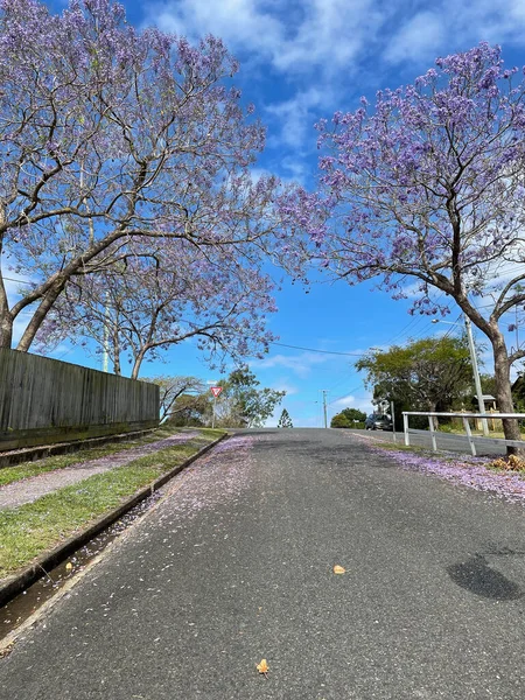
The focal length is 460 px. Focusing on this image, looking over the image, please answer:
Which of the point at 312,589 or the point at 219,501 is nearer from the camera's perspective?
the point at 312,589

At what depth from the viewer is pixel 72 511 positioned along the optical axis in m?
5.93

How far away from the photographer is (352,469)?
9734 mm

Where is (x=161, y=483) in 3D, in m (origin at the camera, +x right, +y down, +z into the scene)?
(-1.93, 2.55, 8.73)

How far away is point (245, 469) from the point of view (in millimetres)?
10359

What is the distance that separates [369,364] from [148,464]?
3596 centimetres

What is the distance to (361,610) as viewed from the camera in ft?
10.5

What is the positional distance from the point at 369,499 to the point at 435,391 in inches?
1420

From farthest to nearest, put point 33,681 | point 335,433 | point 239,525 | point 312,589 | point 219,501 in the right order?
1. point 335,433
2. point 219,501
3. point 239,525
4. point 312,589
5. point 33,681

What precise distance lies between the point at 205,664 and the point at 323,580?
139 cm

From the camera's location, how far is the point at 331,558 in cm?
422

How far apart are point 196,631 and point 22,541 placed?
2.58m

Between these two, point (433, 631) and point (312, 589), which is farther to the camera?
point (312, 589)

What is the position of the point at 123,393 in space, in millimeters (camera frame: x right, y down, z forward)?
(-5661, 1776, 18562)

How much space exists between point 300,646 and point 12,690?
1603 mm

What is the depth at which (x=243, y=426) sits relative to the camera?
49.1 metres

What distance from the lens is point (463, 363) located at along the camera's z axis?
3800cm

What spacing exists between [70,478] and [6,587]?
5097mm

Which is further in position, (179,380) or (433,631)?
(179,380)

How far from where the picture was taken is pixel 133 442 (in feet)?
55.1

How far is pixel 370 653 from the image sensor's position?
8.76 feet

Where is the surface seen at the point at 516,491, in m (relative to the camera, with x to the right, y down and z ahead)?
(4.01, 2.24, 7.23)

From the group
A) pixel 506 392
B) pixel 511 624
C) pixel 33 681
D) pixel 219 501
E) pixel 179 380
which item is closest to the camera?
pixel 33 681
